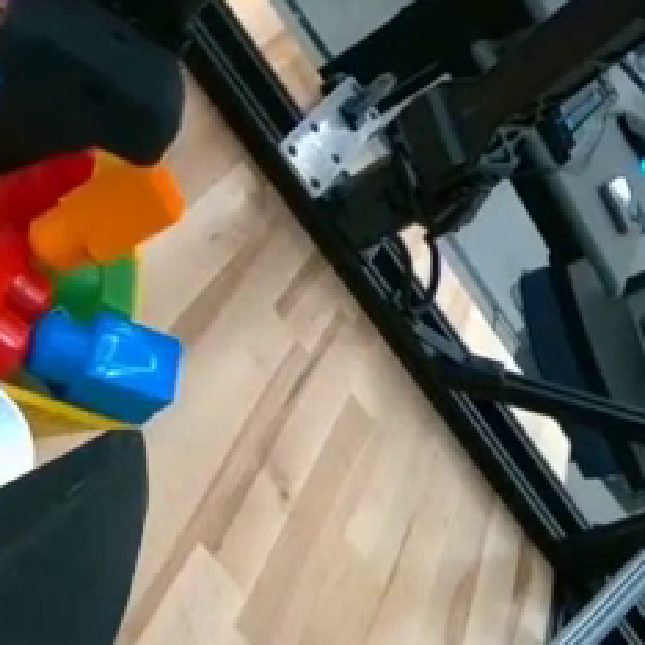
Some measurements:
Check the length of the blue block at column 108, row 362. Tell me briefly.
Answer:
About 5.9 centimeters.
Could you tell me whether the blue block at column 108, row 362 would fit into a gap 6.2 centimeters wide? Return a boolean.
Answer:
True
